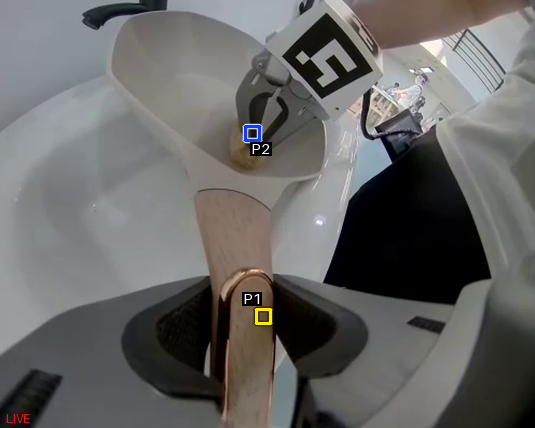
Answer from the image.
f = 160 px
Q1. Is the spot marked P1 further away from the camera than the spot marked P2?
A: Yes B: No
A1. B

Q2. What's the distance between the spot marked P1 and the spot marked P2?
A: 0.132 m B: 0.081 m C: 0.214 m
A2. C

